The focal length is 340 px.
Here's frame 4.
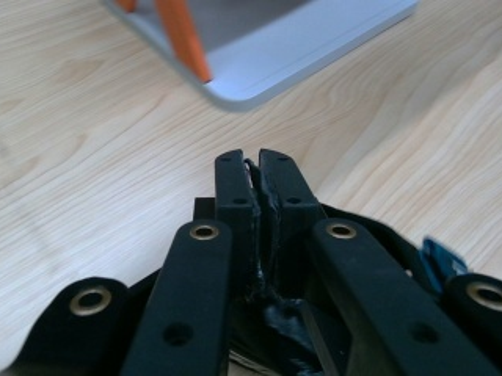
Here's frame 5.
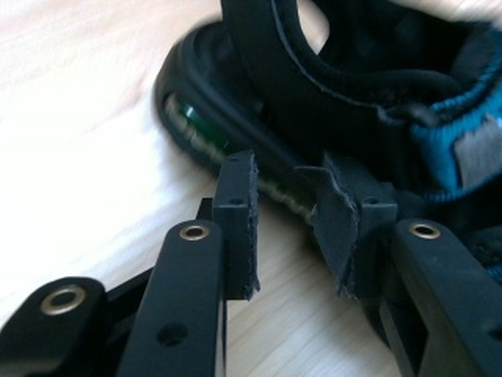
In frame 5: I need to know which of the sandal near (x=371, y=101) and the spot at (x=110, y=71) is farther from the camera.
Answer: the spot at (x=110, y=71)
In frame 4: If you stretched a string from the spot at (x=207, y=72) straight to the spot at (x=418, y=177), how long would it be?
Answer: 0.157 m
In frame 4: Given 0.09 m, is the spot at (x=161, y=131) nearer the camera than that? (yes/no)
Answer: no
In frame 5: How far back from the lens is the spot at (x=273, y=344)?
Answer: 0.122 m
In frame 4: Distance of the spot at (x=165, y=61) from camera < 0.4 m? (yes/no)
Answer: yes
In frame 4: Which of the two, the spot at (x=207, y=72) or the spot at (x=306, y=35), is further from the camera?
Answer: the spot at (x=306, y=35)
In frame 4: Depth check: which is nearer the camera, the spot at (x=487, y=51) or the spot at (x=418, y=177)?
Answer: the spot at (x=418, y=177)
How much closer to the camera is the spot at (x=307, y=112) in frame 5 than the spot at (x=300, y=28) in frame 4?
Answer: 0.185 m
